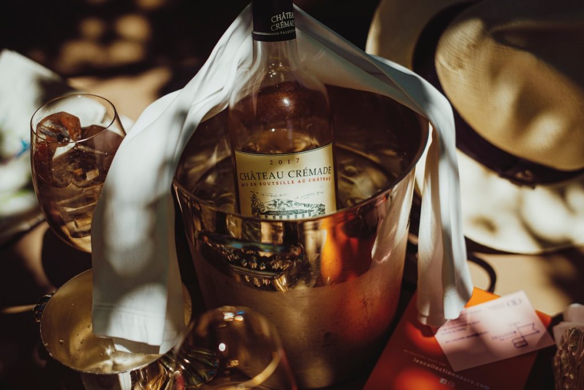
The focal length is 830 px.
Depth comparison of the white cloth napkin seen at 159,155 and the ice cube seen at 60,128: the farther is the ice cube.
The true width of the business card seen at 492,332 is 5.1 cm.
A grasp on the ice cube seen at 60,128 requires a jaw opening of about 3.7 cm.
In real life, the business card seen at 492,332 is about 8.9 cm long.
